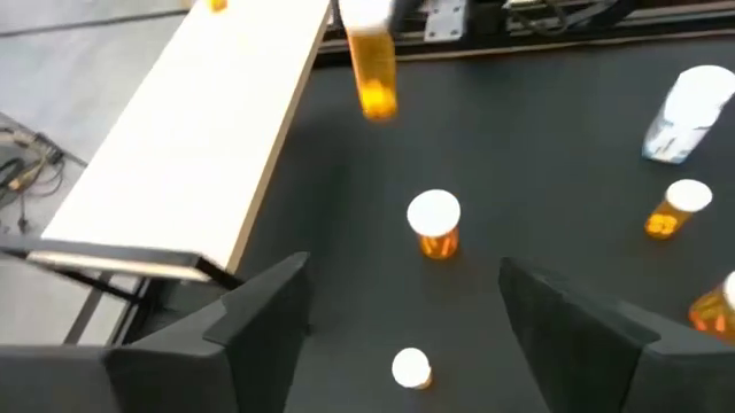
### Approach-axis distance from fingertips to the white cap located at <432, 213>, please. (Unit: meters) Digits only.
0.216

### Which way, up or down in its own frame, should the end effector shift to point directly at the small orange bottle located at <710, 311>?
down

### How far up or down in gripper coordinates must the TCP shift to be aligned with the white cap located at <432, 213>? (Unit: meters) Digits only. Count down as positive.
0.061

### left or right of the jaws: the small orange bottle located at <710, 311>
right

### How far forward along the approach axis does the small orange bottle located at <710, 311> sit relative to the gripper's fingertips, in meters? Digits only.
0.144

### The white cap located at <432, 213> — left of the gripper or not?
No

